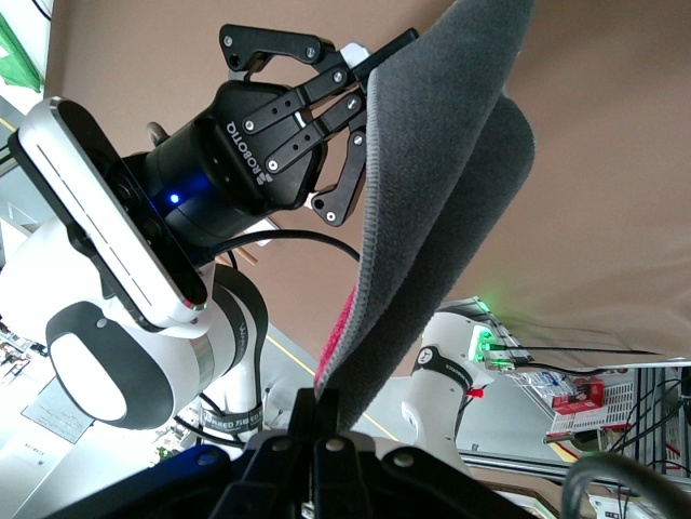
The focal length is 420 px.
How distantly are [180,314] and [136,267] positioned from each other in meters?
0.036

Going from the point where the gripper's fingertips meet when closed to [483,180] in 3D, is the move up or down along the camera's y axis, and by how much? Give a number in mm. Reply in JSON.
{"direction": "up", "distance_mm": 95}

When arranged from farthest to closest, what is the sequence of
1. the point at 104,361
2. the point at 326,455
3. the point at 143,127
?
the point at 143,127 → the point at 104,361 → the point at 326,455

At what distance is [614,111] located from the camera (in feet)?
1.620

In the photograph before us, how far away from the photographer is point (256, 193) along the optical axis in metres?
0.282

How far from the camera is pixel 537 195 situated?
0.625 metres

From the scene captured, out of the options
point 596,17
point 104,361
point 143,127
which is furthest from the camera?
point 143,127

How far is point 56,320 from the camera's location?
32.1cm

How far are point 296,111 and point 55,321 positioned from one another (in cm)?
24.7

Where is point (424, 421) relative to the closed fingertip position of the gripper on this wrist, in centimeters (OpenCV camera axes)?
(15.3, 23.8, 61.2)

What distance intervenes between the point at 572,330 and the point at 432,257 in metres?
0.768

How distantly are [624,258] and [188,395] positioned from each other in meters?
0.644

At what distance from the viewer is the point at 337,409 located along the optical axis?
0.470 ft

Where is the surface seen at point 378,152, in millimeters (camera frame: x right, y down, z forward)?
(11, -39, 152)

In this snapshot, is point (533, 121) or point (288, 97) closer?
point (288, 97)

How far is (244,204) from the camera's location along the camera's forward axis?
0.887 feet

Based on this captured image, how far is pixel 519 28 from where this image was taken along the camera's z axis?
0.179 m

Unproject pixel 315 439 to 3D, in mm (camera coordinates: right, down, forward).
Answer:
(-10, 53, 125)

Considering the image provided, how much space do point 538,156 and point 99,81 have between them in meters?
0.874

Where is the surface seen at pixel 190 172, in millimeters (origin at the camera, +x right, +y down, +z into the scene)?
(-96, -54, 255)

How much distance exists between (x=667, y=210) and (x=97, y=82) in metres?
1.061

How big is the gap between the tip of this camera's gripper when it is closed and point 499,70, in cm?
15.5

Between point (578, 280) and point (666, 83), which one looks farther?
point (578, 280)

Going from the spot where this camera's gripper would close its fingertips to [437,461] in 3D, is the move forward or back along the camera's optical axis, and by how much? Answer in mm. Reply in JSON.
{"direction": "back", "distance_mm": 55}

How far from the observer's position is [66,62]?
2.865 ft

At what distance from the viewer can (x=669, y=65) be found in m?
0.438

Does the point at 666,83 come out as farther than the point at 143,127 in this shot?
No
